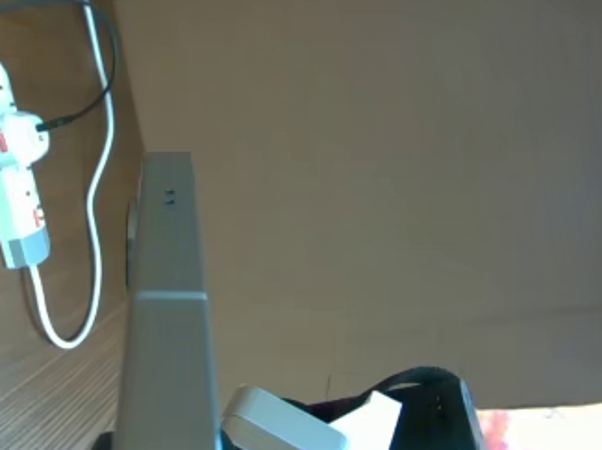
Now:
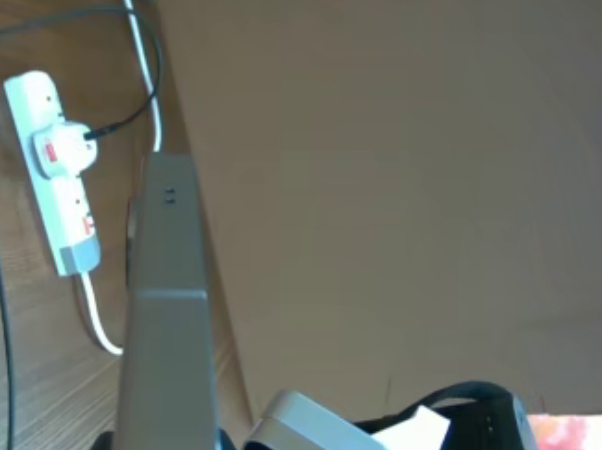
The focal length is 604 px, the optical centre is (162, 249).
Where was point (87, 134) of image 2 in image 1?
[40, 125]
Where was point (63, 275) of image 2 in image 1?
[12, 267]
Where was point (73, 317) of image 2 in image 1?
[20, 310]
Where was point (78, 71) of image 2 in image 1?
[32, 60]
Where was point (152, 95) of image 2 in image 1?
[107, 88]
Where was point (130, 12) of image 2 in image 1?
[85, 3]
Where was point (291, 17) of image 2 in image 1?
[245, 17]
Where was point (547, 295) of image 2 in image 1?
[478, 295]
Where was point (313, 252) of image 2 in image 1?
[261, 250]
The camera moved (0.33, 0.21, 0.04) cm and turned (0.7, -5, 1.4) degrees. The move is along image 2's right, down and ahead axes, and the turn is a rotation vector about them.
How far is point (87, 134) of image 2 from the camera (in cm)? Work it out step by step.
In image 1: (40, 125)
Lens distortion: small
Corrected for the turn = (40, 125) rotated by (-0.7, 5, -1.4) degrees = (91, 137)
Parallax in x = 91 − 87 = 4 px, too small to triangulate
Depth ≈ 58.1 cm
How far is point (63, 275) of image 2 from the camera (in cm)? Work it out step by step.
In image 1: (12, 267)
Lens distortion: small
Corrected for the turn = (12, 267) rotated by (-0.7, 5, -1.4) degrees = (67, 277)
Parallax in x = 67 − 63 = 4 px, too small to triangulate
Depth ≈ 60.8 cm
